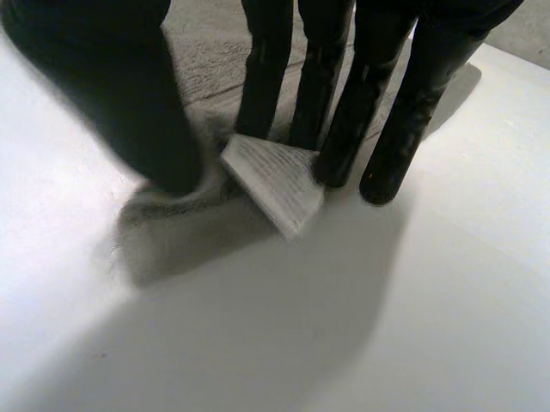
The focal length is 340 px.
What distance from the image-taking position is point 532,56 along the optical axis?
20.93 inches

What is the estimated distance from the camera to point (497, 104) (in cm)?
39.9

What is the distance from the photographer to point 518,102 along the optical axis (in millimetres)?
411

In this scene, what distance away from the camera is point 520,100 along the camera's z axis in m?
0.415

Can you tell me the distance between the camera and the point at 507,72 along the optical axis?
46.3 centimetres
